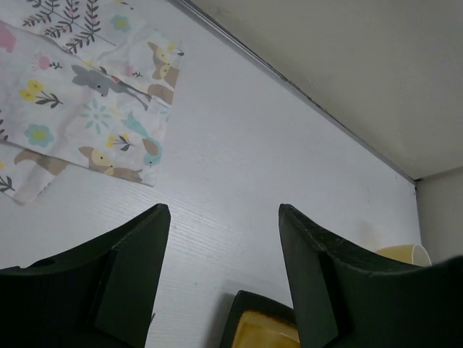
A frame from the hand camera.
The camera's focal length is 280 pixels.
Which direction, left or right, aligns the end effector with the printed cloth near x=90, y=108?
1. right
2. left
2
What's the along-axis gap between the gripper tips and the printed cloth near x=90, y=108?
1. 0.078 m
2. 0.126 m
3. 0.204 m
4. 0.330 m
3
